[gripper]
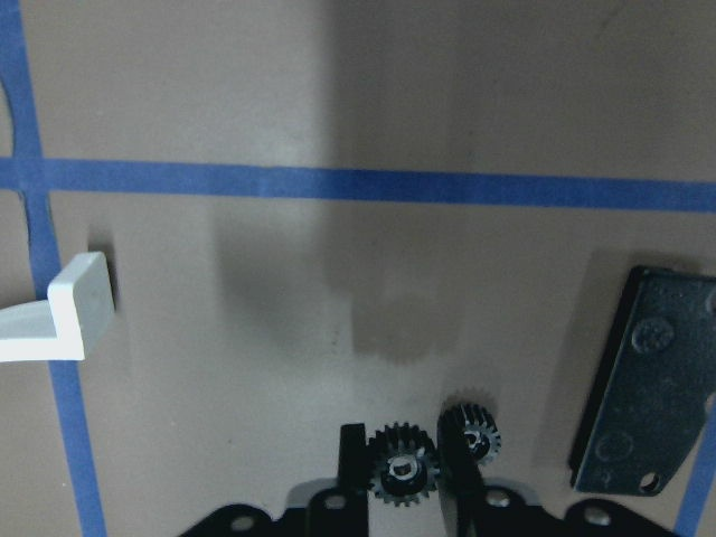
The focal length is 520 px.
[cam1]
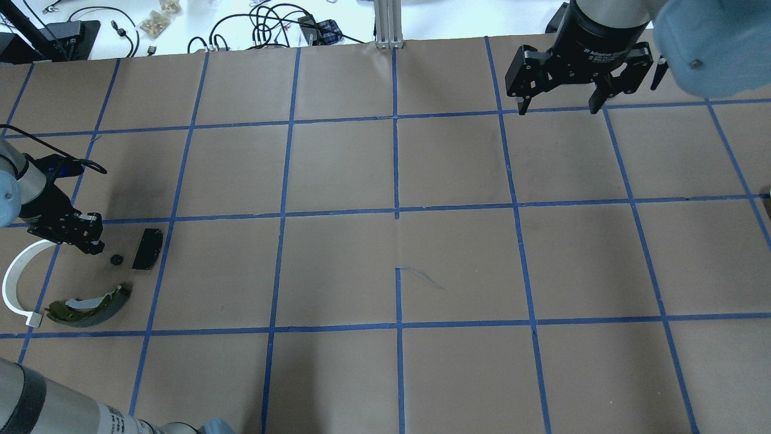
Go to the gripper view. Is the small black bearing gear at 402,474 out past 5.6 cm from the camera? yes
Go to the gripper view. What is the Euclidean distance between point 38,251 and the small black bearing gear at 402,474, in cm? ~13.4 cm
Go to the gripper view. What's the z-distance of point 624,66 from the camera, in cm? ~15.3 cm
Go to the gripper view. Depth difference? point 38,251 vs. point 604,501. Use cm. ~6.0 cm
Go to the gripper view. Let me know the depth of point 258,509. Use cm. ~10.8 cm
